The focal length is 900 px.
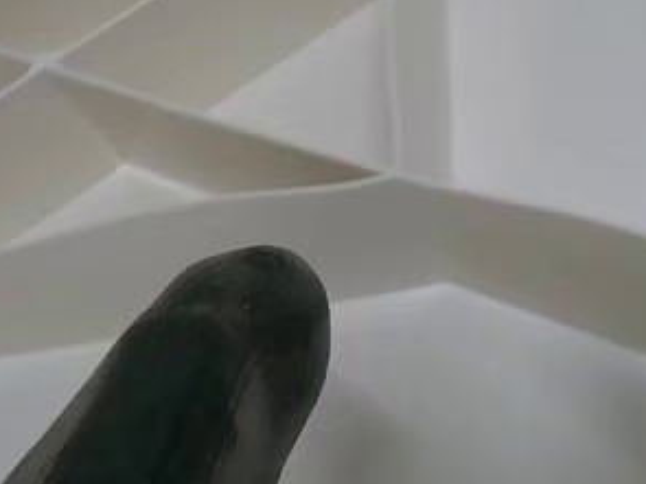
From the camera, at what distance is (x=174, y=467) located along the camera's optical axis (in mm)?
63

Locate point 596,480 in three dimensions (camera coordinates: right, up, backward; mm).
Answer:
(40, -35, -124)

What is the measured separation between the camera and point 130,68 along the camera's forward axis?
0.192 m

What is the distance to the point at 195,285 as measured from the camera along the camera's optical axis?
8.5 cm

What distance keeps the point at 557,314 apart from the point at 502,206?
2.2cm

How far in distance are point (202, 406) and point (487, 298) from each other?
9.1 centimetres

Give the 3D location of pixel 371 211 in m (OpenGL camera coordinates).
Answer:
(0.008, 0.005, -0.148)

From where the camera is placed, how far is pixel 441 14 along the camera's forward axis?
19.4 cm

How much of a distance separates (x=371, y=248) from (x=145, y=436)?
0.299 feet

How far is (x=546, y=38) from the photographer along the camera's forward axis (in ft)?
0.599

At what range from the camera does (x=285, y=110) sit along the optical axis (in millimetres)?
195

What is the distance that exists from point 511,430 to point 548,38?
89mm

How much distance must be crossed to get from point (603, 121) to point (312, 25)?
72 mm

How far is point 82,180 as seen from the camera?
0.198 meters

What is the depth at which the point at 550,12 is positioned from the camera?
0.612 ft

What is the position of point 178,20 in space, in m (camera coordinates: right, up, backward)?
(-0.030, 0.047, -0.192)

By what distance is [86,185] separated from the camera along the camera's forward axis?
0.199 m
